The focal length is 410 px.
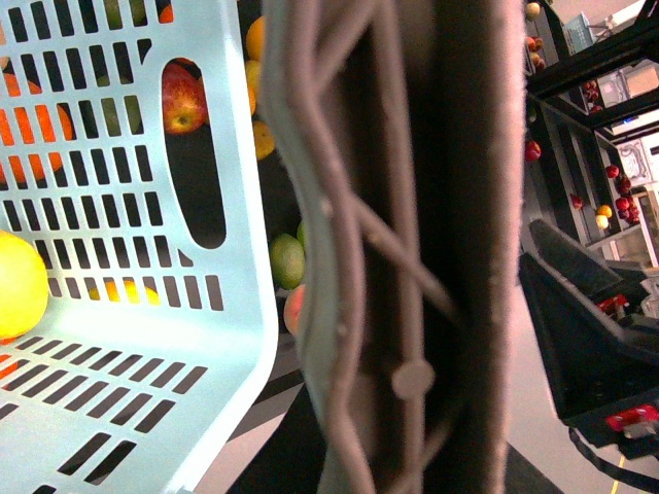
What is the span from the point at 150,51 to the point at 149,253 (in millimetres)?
110

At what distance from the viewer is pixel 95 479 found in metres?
0.18

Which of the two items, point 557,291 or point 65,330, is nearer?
point 557,291

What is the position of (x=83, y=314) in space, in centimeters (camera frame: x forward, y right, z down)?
(26.1, -15.7, 4.1)

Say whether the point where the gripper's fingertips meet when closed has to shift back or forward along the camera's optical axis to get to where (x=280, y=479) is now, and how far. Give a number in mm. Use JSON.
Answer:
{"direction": "back", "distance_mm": 42}

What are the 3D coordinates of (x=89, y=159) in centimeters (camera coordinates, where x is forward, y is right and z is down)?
(23.7, -13.9, -5.3)

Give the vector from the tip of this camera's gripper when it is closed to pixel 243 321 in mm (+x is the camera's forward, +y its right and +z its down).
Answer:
(138, -58, 20)

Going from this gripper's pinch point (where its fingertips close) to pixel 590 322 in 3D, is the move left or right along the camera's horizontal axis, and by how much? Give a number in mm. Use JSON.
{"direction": "right", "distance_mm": 102}

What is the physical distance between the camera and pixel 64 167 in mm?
245

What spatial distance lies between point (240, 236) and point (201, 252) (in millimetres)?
35

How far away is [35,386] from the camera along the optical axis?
22.5 centimetres

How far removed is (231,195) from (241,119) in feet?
0.12

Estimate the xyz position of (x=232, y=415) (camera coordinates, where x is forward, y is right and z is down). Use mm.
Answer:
(208, -49, 83)

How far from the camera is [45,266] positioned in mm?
264

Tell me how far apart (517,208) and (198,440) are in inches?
7.14

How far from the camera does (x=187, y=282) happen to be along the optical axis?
0.25 meters

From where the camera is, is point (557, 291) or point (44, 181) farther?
point (44, 181)

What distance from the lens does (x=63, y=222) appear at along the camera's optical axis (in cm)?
25.5

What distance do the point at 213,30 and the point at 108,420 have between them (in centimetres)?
19.2

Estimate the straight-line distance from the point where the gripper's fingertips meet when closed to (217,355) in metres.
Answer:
0.16

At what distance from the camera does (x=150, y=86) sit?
21.1 centimetres

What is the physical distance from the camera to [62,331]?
0.835ft

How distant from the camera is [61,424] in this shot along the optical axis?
205 millimetres

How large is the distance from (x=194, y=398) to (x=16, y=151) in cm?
18.5
